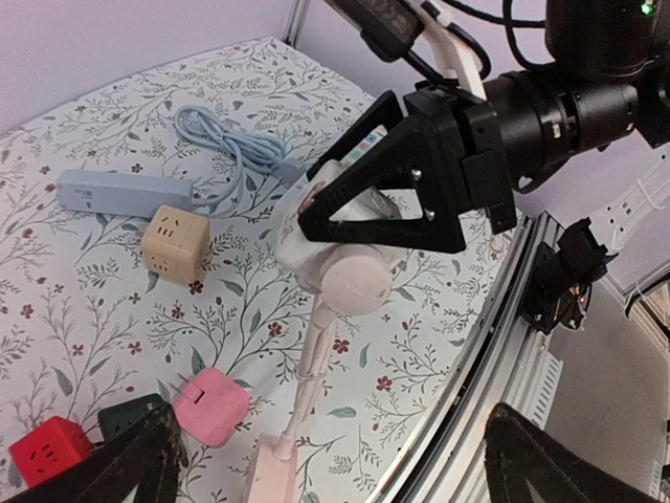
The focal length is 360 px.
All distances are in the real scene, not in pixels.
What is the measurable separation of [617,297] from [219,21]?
102.7 cm

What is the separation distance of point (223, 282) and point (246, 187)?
0.485 feet

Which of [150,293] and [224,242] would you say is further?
[224,242]

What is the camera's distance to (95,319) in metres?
0.307

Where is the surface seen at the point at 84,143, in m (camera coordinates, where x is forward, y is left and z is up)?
(0.423, 0.364, 0.152)

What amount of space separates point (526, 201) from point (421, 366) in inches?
20.19

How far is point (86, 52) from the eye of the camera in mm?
431

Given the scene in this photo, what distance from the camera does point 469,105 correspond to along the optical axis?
0.139m

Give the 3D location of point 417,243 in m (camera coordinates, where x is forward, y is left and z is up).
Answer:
(0.168, -0.041, 0.001)

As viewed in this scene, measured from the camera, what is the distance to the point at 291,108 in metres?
0.597

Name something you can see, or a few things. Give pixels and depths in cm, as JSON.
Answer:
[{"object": "cube", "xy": [176, 243], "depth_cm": 32.2}, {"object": "pale pink round plug", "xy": [353, 281], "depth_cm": 17.6}, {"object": "pink block", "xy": [274, 473], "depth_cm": 21.1}]

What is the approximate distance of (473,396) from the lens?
15.12 inches

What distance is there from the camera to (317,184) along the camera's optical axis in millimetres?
199

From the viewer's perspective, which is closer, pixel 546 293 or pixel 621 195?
pixel 621 195

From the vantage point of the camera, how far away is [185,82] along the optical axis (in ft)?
1.849

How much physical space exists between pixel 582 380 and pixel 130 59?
37.16 inches

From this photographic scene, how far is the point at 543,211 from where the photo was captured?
68.8 centimetres

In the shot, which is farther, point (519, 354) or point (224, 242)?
point (519, 354)
